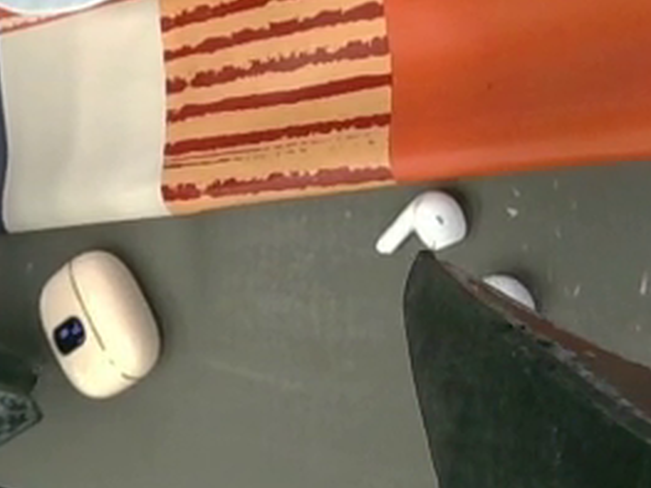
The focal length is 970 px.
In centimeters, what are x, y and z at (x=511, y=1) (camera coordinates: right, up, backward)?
(5.5, 7.3, -30.0)

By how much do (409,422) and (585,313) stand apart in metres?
0.068

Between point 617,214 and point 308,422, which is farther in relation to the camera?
point 308,422

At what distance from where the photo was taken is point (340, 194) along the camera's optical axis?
1.109 ft

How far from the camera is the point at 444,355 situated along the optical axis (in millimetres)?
139

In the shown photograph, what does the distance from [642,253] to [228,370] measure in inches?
5.89

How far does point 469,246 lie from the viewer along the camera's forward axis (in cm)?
31.9

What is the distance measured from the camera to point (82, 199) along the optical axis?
0.385 meters

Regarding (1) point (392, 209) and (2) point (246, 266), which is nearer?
(1) point (392, 209)

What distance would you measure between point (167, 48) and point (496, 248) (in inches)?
5.57

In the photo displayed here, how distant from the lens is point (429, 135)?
309 millimetres

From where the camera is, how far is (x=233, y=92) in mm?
347

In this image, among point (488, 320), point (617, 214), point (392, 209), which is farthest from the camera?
point (392, 209)

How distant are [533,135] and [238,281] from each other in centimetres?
12.1

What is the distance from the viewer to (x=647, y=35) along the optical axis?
283 millimetres

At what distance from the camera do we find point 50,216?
0.395 metres

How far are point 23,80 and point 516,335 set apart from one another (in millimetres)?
329

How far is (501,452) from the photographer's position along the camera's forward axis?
120 mm

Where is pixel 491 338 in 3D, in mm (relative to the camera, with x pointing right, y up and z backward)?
(19, -11, -122)

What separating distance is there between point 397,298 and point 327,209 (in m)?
0.038

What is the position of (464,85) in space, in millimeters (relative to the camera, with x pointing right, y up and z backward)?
(42, 49, -307)

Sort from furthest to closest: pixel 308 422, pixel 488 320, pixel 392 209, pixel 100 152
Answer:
pixel 100 152 → pixel 308 422 → pixel 392 209 → pixel 488 320

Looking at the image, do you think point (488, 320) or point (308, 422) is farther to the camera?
point (308, 422)
